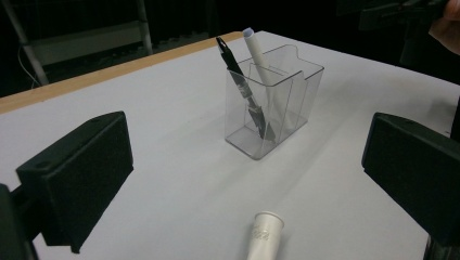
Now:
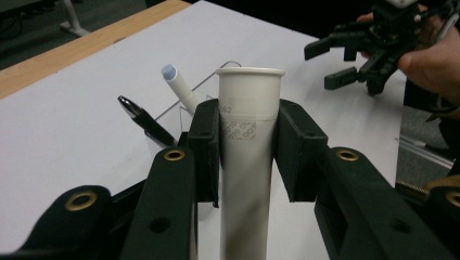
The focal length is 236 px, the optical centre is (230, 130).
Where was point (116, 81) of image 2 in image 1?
[193, 74]
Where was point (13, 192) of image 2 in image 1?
hidden
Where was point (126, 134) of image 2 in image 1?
[198, 104]
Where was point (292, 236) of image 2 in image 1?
[335, 183]
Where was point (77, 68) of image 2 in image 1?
[165, 65]
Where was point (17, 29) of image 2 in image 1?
[108, 65]
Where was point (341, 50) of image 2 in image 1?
[388, 68]
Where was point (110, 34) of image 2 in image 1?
[188, 49]
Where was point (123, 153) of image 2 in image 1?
[195, 114]
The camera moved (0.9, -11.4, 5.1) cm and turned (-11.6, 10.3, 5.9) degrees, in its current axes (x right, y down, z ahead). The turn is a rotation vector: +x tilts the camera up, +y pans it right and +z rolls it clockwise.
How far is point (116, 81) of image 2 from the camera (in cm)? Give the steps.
In image 1: (193, 74)
Lens distortion: small
With the camera's turn undone = (193, 74) rotated by (11.6, -10.3, -5.9) degrees = (134, 23)
Disparity in y = 23 - 81 = -58 px
Pixels from centre = 23 - 130 = -107 px
Depth = (focal length * move down - pixels from centre * move ahead) / disparity = (236 * (-11.4) - (-107) * 5.1) / (-58) = (-2690.4 - (-545.7)) / (-58) = -2144.7 / (-58) = 37.0 cm
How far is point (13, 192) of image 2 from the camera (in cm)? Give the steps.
In image 1: hidden, so can't triangulate
Depth ≈ 24.4 cm
